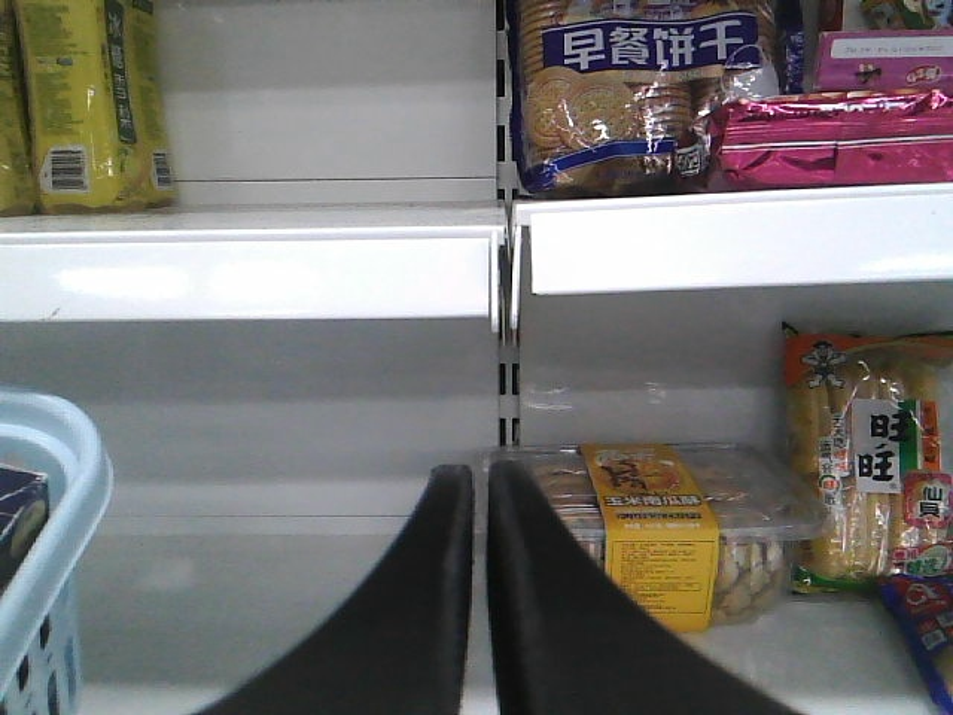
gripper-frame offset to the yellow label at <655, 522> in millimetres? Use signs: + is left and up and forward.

[-119, -212, 294]

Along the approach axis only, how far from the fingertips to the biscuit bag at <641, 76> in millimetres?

399

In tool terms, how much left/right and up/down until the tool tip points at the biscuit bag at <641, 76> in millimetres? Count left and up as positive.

[-111, 53]

